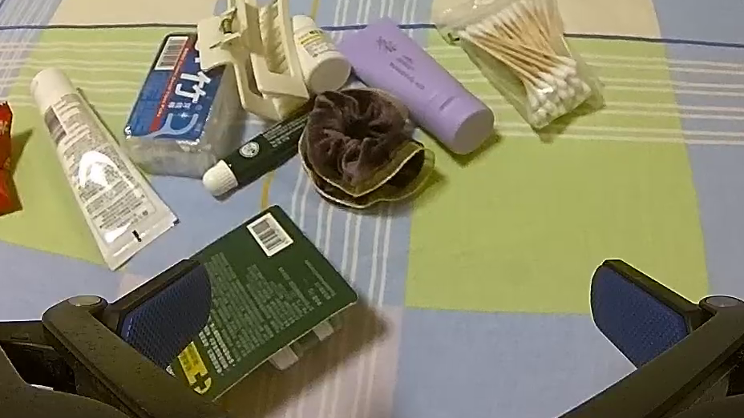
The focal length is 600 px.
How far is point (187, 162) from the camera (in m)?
0.293
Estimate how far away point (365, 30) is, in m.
0.348
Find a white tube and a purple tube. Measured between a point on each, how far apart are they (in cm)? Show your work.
White tube: at (123, 211), depth ≈ 28.5 cm
Purple tube: at (386, 60), depth ≈ 31.9 cm
Offset in the image plane ≈ 15.7 cm
Depth offset = 31.9 - 28.5 = 3.4 cm
Total distance = √(offset in the image plane² + depth offset²) = √(15.7² + 3.4²) = 16.1 cm
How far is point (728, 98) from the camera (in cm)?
30.6
